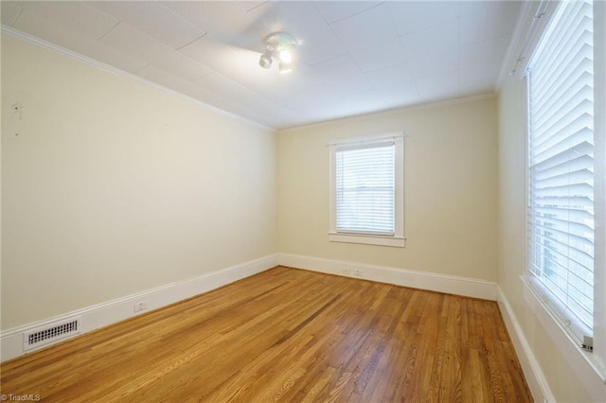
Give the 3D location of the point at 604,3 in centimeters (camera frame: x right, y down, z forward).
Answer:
(102, -67, 86)

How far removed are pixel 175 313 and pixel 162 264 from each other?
1.95 ft

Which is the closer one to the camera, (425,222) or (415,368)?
(415,368)

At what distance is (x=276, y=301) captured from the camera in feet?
10.5

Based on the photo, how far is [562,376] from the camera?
122cm

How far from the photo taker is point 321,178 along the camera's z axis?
4465 millimetres

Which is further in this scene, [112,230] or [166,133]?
[166,133]

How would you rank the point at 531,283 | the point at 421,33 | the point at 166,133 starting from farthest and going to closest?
the point at 166,133, the point at 421,33, the point at 531,283

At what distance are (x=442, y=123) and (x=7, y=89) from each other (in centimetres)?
446

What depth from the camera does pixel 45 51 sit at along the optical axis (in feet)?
7.08

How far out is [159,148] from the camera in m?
3.00

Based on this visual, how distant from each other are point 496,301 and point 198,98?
4.51 m

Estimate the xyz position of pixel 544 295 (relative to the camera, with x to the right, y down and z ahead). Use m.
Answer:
(1.37, 0.53, 1.44)

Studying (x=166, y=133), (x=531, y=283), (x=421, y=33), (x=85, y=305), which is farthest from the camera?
(x=166, y=133)

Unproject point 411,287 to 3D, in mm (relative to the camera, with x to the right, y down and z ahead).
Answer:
(1548, 1223, 3635)

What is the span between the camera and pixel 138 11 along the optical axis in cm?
180

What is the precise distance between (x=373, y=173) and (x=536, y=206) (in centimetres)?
240

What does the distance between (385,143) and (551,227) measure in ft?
8.66

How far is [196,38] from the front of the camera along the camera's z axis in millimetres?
2082

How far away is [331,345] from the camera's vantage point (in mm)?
2195

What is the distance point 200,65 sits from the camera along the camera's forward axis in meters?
2.51

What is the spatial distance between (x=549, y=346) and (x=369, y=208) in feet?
9.00
